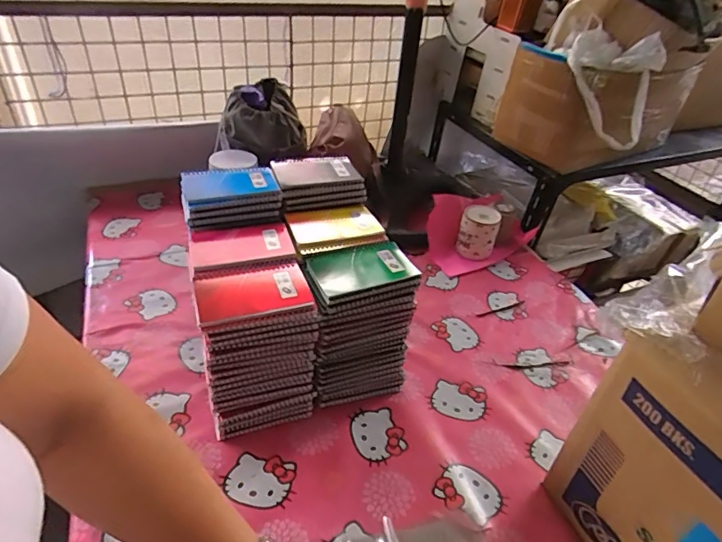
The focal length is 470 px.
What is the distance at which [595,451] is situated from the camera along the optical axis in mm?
523

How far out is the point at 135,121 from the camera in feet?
3.495

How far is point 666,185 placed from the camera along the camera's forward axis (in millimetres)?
1601

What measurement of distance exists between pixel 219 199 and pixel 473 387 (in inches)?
19.05

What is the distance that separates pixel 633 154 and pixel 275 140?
86.7 centimetres

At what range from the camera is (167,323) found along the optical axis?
31.66 inches

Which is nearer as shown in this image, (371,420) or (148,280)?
(371,420)

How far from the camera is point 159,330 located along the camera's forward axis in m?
0.786

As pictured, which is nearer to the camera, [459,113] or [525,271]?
[525,271]

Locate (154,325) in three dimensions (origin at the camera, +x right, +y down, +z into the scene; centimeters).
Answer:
(-34.7, 9.2, 79.2)

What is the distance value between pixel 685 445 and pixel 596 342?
454 millimetres

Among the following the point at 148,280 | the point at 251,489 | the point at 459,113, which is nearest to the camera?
the point at 251,489

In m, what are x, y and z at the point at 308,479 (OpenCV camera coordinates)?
(-0.069, 0.271, 0.613)

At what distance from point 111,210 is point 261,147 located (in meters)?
0.368

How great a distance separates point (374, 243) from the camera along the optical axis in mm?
676

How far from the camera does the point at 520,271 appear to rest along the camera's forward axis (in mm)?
1009

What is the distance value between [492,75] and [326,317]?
2.829 ft

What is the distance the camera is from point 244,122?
3.219 feet

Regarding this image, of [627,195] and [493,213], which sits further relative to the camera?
[627,195]

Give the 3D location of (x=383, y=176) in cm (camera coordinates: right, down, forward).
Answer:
(5.5, -22.9, 113.9)

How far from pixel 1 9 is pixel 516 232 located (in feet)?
3.618

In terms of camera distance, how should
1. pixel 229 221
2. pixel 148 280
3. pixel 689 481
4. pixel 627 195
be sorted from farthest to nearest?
pixel 627 195
pixel 148 280
pixel 229 221
pixel 689 481

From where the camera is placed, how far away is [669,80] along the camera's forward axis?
990 millimetres
